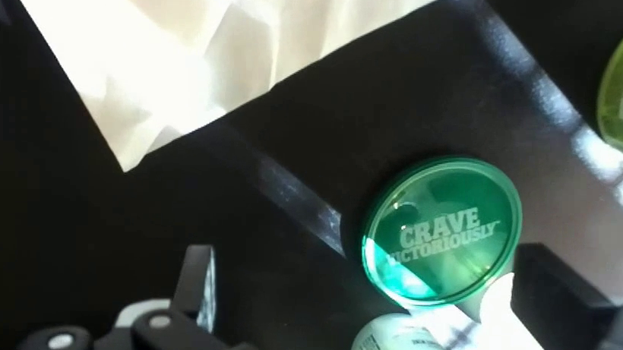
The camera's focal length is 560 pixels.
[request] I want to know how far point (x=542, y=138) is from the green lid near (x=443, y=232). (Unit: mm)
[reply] 69 mm.
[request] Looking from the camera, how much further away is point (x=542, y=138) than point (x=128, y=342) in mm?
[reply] 187 mm.
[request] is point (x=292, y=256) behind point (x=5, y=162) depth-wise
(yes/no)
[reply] Yes.
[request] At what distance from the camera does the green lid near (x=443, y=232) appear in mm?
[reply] 297 mm.
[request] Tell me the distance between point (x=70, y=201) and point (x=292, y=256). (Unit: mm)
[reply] 110 mm.
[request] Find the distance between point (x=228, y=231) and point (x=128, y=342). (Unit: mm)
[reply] 156 mm.
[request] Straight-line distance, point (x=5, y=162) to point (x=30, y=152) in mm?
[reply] 11 mm.
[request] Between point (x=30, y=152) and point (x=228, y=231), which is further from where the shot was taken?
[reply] Point (x=228, y=231).
